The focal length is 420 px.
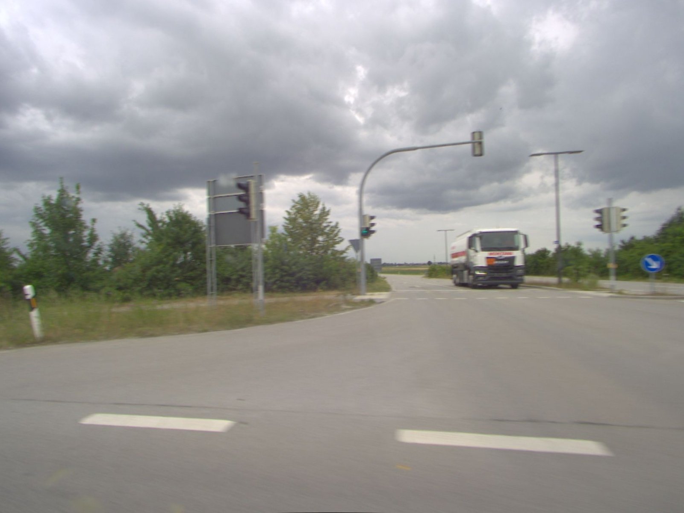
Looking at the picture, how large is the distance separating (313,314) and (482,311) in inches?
181

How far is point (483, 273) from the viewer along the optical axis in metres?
21.3

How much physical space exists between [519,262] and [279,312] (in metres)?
14.8

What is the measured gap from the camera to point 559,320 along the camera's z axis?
374 inches

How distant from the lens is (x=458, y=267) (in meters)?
27.1

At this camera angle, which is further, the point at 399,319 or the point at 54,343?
the point at 399,319

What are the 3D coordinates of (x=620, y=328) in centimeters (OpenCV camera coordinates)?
(541, 135, 833)

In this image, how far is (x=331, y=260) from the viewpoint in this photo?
2396 cm

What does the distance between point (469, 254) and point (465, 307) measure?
1142 centimetres

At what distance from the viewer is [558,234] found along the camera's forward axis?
2206 centimetres

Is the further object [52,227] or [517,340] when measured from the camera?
[52,227]

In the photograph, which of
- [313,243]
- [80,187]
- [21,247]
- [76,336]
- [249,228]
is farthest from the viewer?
[313,243]

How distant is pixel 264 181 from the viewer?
41.4 feet

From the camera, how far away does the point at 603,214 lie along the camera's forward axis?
1703 cm

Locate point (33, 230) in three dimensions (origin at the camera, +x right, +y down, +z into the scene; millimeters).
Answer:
(-13229, -1083, 17590)

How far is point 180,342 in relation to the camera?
24.9 feet

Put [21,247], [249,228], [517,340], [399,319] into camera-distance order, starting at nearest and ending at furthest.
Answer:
[517,340] < [399,319] < [249,228] < [21,247]

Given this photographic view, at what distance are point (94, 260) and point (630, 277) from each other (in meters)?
36.8

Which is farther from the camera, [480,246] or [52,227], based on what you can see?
[480,246]

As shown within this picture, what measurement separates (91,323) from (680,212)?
3845 centimetres

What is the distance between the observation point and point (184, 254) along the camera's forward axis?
19419 mm

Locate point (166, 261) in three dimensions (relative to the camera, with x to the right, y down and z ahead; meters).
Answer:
(-8.12, 0.22, 19.16)

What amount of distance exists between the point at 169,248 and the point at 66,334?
12.2 m
